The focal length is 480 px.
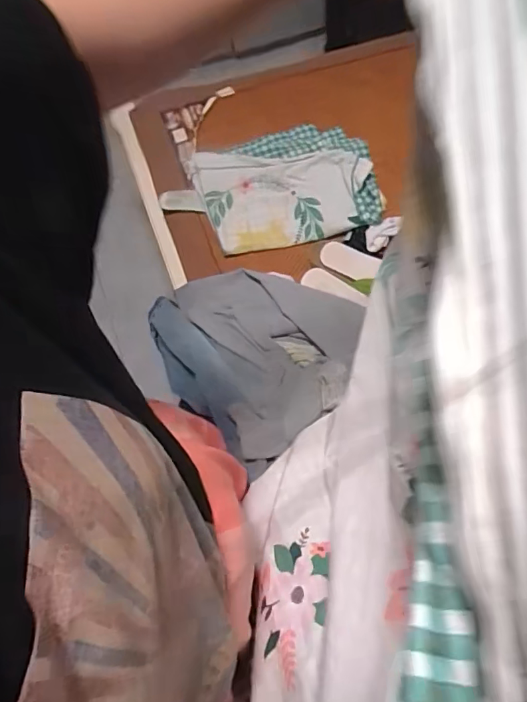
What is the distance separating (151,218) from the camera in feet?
3.72

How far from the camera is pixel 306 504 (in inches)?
25.26

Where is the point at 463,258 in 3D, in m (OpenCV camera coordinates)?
(0.087, -0.040, 0.198)

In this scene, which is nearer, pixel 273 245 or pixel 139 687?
pixel 139 687

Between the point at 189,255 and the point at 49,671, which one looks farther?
the point at 189,255

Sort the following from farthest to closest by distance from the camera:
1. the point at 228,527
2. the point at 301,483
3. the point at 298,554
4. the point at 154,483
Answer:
the point at 301,483
the point at 298,554
the point at 228,527
the point at 154,483

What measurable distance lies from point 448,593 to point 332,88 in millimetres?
1208

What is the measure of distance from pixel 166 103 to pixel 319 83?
36.0 centimetres

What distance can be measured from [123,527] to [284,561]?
1.198ft

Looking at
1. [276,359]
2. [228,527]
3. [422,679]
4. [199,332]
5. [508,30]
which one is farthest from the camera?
[199,332]

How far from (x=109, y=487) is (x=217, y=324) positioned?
2.327ft

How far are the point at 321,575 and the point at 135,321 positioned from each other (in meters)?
0.84

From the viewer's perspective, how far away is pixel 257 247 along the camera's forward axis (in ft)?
3.39

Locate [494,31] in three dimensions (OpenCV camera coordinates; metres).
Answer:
(0.112, -0.153, 0.218)

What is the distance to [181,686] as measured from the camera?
1.028 feet

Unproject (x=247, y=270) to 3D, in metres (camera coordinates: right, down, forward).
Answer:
(-0.024, -0.161, 0.994)

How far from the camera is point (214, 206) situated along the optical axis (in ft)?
3.37

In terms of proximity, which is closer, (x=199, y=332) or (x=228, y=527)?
(x=228, y=527)

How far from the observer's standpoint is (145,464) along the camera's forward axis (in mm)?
296

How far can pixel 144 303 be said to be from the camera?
3.987 feet

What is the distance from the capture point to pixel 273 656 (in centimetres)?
52.2

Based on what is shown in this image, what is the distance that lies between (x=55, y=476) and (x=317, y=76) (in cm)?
118.2

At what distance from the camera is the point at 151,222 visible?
44.75 inches
